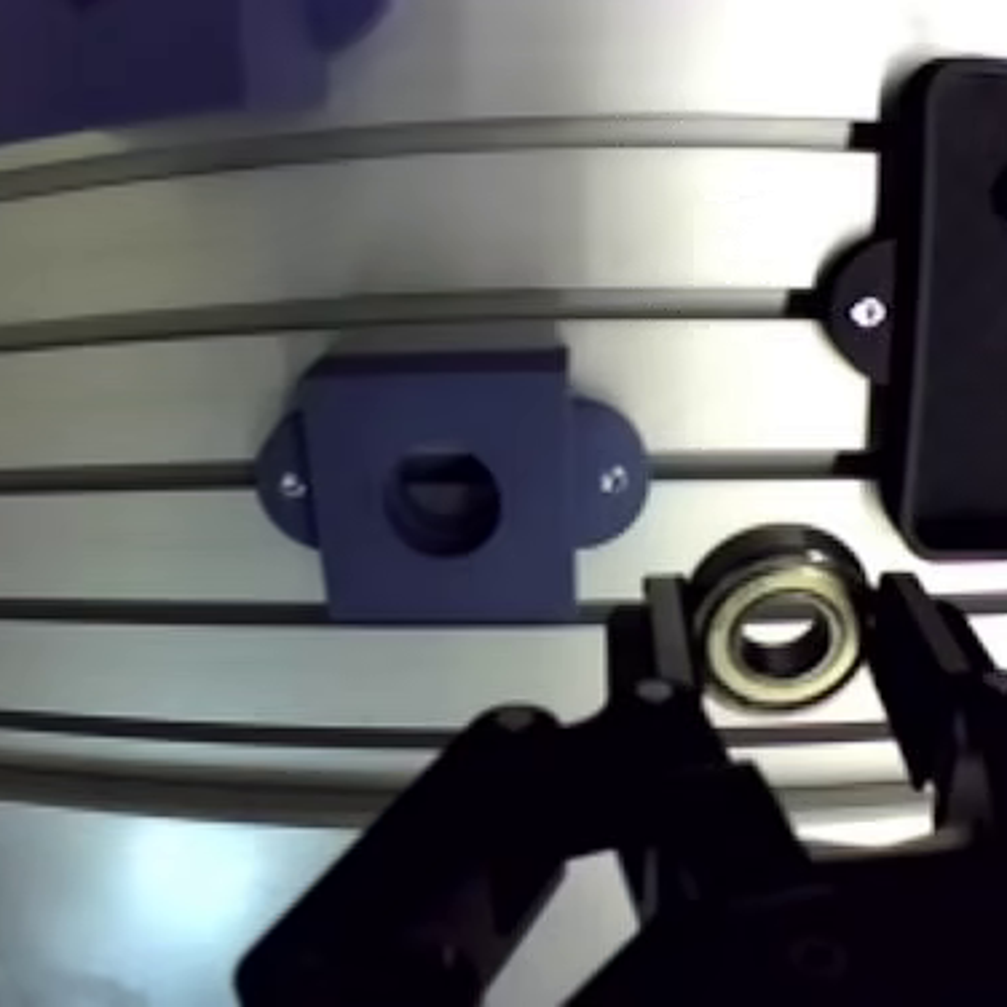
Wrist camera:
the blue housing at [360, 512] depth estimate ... 28.7cm
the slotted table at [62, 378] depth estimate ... 29.7cm
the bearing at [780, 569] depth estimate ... 17.3cm
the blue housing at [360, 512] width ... 8.3cm
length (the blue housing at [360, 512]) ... 11.8cm
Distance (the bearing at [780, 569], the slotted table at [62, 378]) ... 24.4cm
